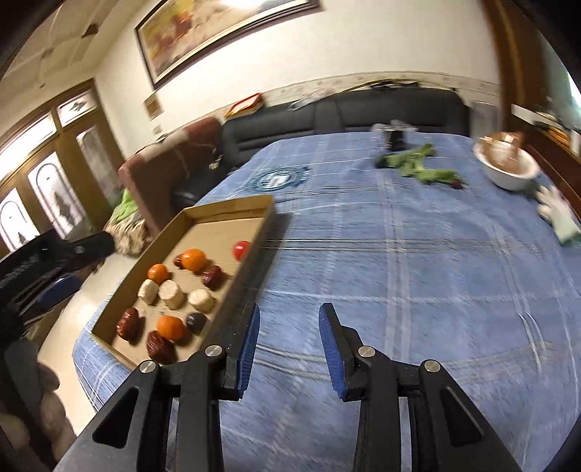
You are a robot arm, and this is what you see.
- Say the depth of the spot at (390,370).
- approx. 63 millimeters
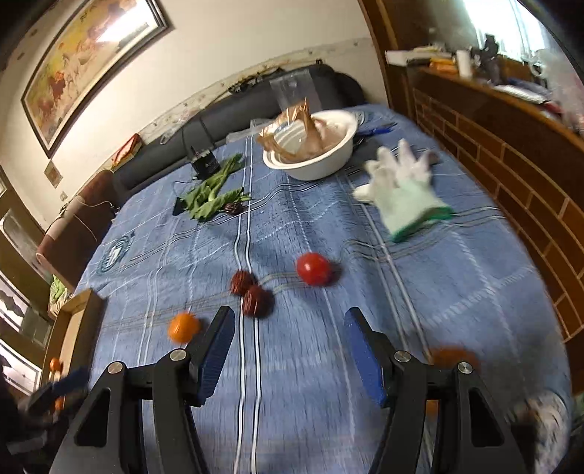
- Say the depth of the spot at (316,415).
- approx. 123 millimeters
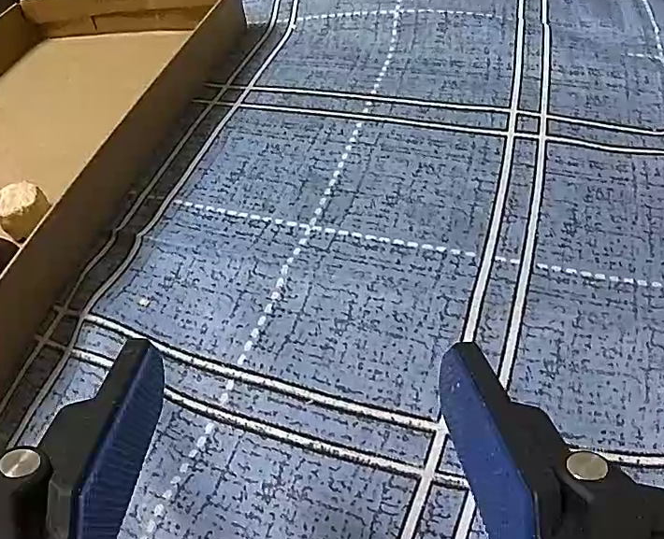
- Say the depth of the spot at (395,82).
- approx. 282 millimeters
